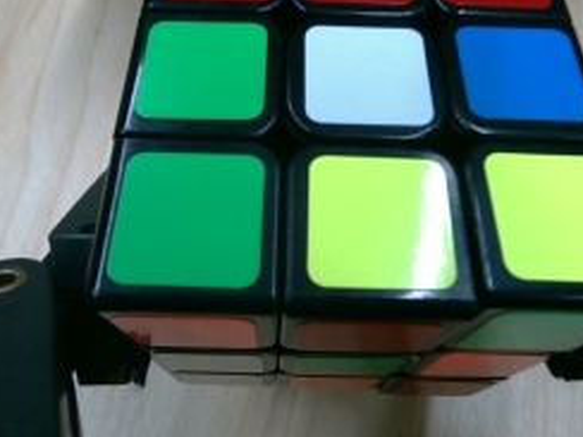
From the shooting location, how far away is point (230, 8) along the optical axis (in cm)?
7.5

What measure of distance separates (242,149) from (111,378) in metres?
0.04

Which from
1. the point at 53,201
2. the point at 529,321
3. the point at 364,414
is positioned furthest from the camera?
the point at 53,201

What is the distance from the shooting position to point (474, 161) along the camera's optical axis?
0.07 meters

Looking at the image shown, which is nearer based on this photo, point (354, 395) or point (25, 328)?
point (25, 328)

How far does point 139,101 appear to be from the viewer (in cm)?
6.9

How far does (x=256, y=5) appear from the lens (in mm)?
75

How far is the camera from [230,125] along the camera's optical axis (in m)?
0.07

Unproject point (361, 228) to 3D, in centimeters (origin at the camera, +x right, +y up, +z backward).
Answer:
(0.8, -0.1, -6.2)

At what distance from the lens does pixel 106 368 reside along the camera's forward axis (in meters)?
0.08

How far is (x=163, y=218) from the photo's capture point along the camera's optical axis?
6.3 cm

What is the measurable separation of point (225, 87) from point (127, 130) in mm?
14

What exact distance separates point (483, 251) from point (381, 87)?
26 mm

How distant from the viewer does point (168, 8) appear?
7.5cm

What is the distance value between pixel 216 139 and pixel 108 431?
9.1 centimetres

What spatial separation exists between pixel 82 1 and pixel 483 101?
6.58 inches

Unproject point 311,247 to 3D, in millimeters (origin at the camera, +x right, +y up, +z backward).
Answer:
(2, -3, -61)

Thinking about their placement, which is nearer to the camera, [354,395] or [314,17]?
[314,17]

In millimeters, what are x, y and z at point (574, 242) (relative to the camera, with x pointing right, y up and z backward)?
(34, -3, -61)

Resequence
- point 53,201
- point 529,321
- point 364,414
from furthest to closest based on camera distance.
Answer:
point 53,201 → point 364,414 → point 529,321

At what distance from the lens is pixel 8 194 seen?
0.15 meters

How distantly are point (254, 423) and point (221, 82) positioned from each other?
8.7 cm

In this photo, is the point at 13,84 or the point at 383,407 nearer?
the point at 383,407
